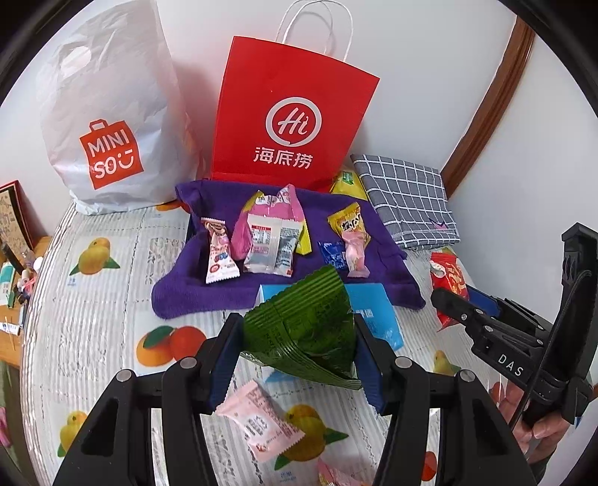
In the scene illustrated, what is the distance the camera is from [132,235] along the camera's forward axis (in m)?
0.274

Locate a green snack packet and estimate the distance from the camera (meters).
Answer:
(303, 333), 0.098 meters

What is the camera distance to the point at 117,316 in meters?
0.202

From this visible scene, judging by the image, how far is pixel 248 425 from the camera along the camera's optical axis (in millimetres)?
166

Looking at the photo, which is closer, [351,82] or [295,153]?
[351,82]

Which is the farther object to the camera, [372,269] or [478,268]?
[478,268]

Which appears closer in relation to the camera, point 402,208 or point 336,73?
point 336,73

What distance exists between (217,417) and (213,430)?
0.015 metres

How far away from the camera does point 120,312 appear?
0.675 feet

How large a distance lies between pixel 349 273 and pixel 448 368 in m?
0.238

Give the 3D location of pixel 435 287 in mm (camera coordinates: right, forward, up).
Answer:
(121, 171, -23)

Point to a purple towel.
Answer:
(336, 206)

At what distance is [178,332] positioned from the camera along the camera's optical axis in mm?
219

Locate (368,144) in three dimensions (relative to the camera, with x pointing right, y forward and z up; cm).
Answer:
(17.6, 48.2, 27.6)

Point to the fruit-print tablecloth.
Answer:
(93, 299)

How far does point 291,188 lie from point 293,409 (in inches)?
11.18

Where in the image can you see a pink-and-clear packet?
(271, 232)

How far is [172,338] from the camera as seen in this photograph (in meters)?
0.212

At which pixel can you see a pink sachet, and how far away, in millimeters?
[258, 423], 170 millimeters

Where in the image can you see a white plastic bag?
(108, 112)

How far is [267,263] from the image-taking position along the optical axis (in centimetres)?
29.0

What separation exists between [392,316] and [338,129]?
0.288 metres

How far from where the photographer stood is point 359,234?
35.1 centimetres
